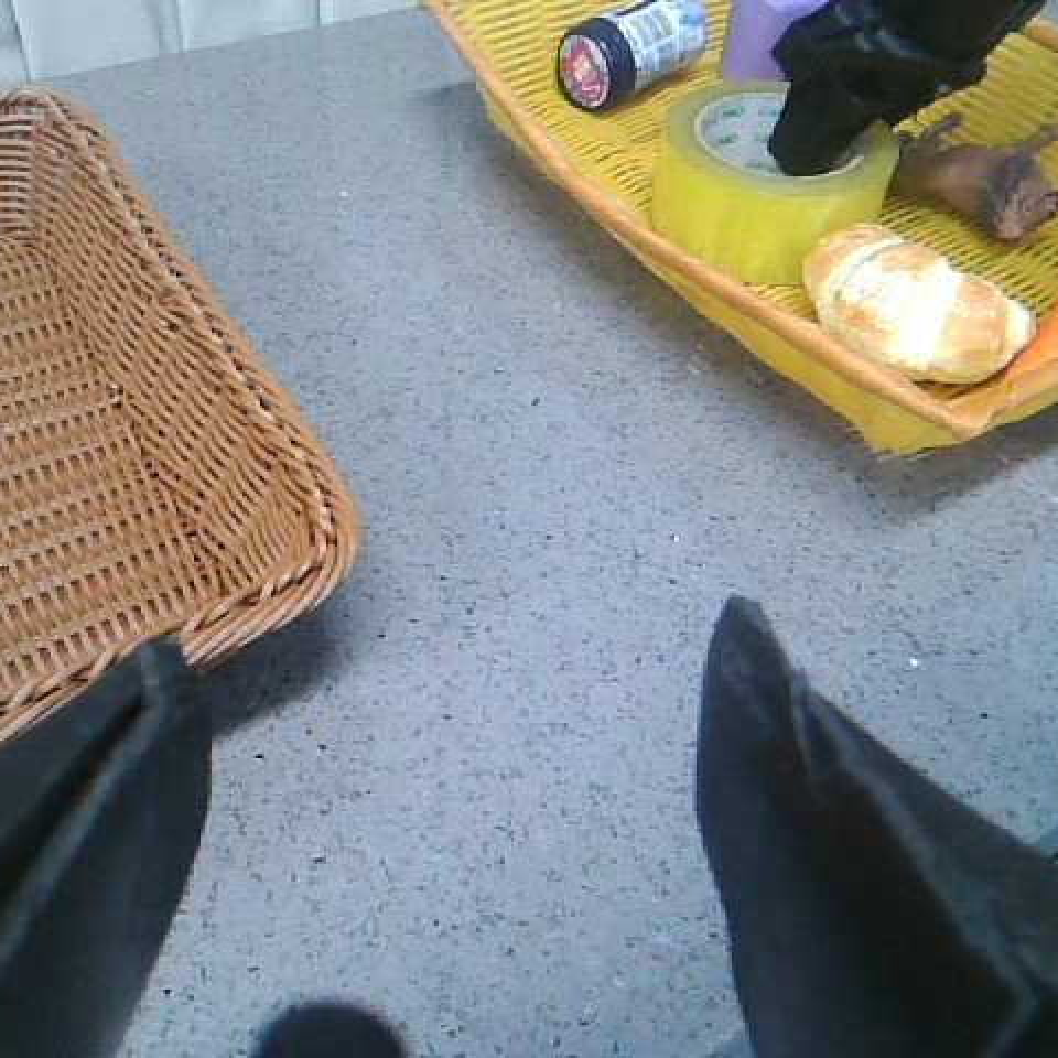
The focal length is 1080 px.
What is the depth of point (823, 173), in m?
0.512
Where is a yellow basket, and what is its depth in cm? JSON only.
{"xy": [1052, 76], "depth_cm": 56.7}
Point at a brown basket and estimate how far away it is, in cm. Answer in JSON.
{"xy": [42, 461], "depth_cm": 41.0}
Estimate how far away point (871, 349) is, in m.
0.441
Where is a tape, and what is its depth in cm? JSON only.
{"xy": [728, 208], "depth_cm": 49.2}
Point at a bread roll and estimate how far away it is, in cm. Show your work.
Location: (933, 320)
Edges: (811, 254), (1006, 362)
Apparent size = √((1006 - 811)² + (362 - 254)²) = 223 px
Real size ≈ 9.0 cm
Distance = focal length · real size / apparent size = 1080 · 9.0 / 223 = 43.6 cm
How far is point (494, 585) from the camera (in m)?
0.394
